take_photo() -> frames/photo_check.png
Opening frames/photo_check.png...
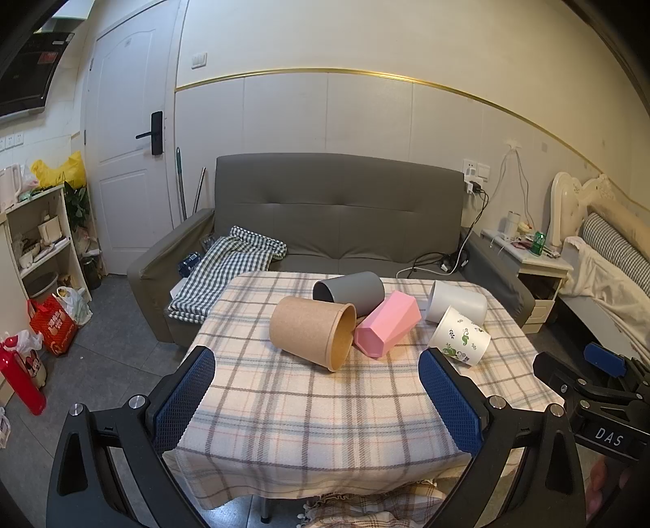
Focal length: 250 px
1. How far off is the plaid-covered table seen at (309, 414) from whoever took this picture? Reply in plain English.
The plaid-covered table seen at (309, 414) has a depth from the camera of 24.9 cm.
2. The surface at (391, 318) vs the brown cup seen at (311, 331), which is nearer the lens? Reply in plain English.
Looking at the surface at (391, 318) and the brown cup seen at (311, 331), the camera sits closer to the brown cup seen at (311, 331).
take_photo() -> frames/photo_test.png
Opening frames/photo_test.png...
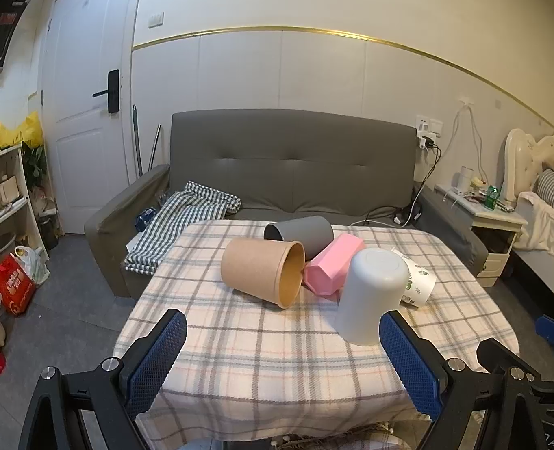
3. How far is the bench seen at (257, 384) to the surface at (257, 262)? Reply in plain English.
The 3D distance between the bench seen at (257, 384) and the surface at (257, 262) comes to 14.0 cm.
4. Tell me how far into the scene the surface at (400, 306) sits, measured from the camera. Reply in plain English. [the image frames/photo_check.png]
The photo places the surface at (400, 306) at a depth of 34.4 cm.
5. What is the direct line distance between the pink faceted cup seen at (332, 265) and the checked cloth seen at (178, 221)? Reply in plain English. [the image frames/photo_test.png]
A straight line from the pink faceted cup seen at (332, 265) to the checked cloth seen at (178, 221) would be 70.0 cm long.
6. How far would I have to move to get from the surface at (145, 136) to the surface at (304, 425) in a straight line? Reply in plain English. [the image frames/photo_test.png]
A straight line from the surface at (145, 136) to the surface at (304, 425) would be 138.4 cm long.
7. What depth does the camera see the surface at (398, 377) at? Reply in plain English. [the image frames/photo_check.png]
The distance from the camera to the surface at (398, 377) is 29.7 cm.
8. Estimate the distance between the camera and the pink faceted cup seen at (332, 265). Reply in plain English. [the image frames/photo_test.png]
Along the camera's viewing axis, the pink faceted cup seen at (332, 265) is 32.7 cm out.
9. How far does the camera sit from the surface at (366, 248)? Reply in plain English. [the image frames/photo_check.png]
Relative to the camera, the surface at (366, 248) sits at a depth of 108.2 cm.
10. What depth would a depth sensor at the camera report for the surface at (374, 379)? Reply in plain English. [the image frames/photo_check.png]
From the lens, the surface at (374, 379) is about 29.6 cm away.
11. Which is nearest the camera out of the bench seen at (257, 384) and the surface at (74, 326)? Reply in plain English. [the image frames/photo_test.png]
Of the bench seen at (257, 384) and the surface at (74, 326), the shallower in depth is the bench seen at (257, 384).
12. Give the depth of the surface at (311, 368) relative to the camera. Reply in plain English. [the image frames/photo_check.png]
The scene depth at the surface at (311, 368) is 31.2 cm.
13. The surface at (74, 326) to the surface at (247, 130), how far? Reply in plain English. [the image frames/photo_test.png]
Going straight from the surface at (74, 326) to the surface at (247, 130) covers 118.0 cm.
